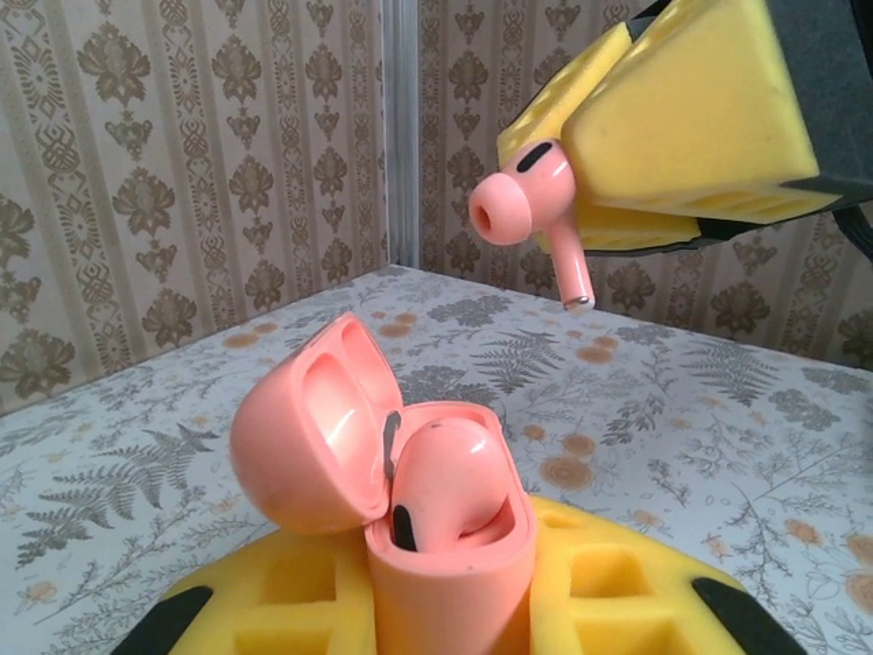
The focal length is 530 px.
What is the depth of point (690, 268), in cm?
69.9
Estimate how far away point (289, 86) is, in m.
0.698
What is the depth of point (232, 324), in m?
0.708
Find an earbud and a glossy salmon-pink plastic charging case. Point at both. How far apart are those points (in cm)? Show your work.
Earbud: at (525, 198), depth ≈ 9.3 cm
Glossy salmon-pink plastic charging case: at (307, 446), depth ≈ 5.4 cm
Gap in the image plane ≈ 4.5 cm
Depth gap = 9.3 - 5.4 = 3.9 cm
Distance = sqrt(gap in the image plane^2 + depth gap^2) = sqrt(4.5^2 + 3.9^2) = 6.0 cm
